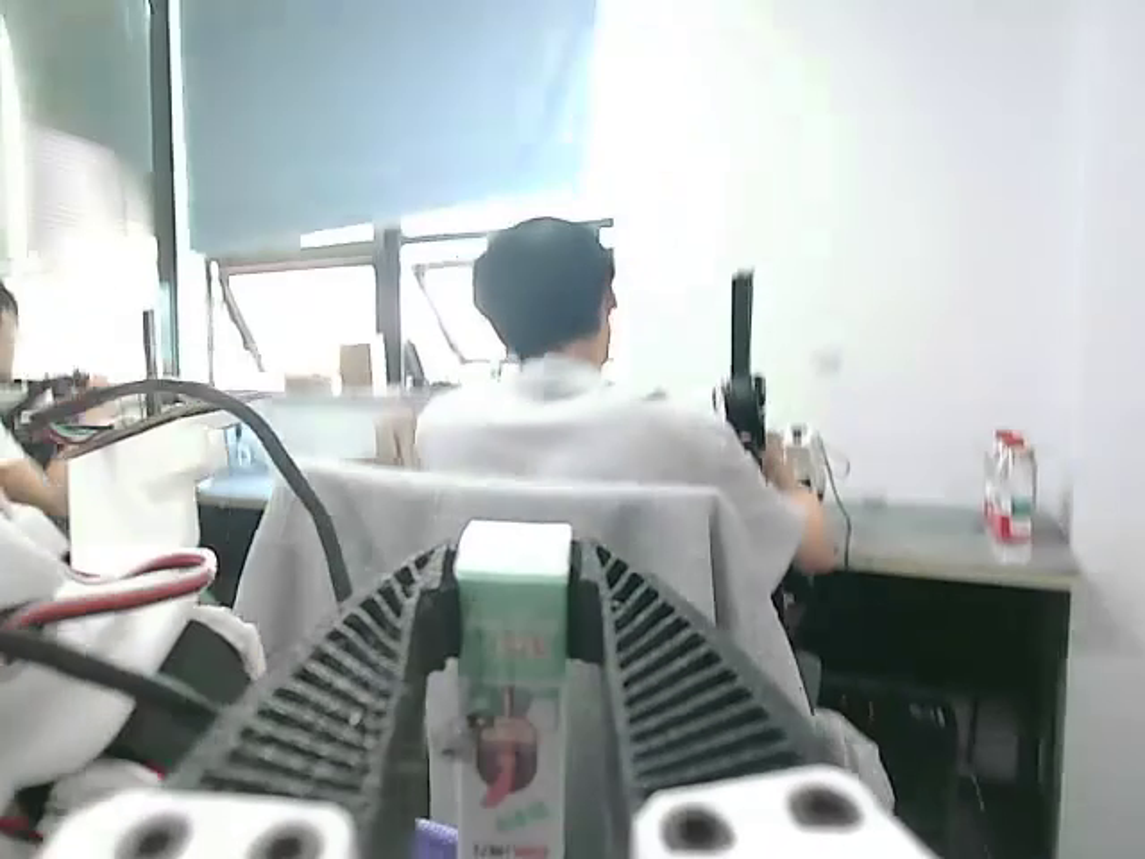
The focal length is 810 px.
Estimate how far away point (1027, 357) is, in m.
1.624
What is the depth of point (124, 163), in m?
2.598
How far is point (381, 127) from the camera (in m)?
2.320
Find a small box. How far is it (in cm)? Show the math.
Location: (510, 688)
Opposite edges: (460, 689), (562, 691)
Size in pixels = sqrt((562 - 460)**2 + (691 - 689)**2) = 102 px
Real size ~ 1.6 cm
Distance from the camera = focal length * real size / size in pixels = 810 * 1.6 / 102 = 12.7 cm
